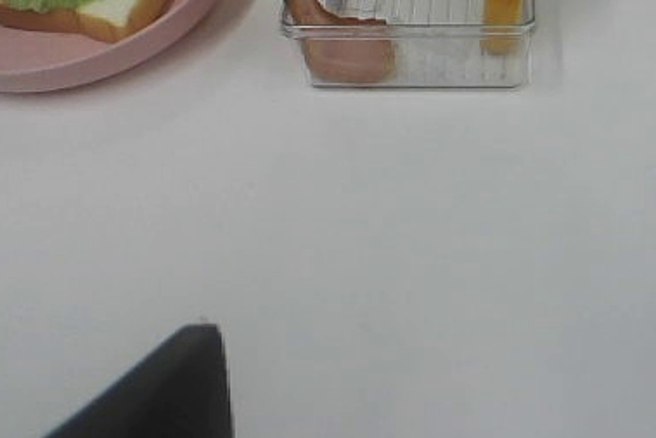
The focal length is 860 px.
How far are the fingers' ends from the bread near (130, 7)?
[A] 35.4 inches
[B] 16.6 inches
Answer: B
